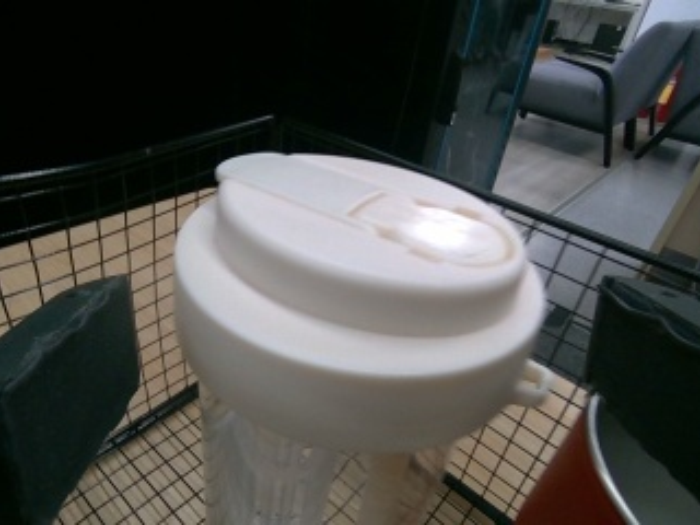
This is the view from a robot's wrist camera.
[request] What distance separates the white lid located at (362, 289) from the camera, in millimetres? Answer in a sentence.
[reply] The z-distance from the camera to the white lid located at (362, 289) is 82mm.
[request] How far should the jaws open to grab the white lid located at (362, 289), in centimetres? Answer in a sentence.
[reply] For the white lid located at (362, 289), the width is 7.3cm.
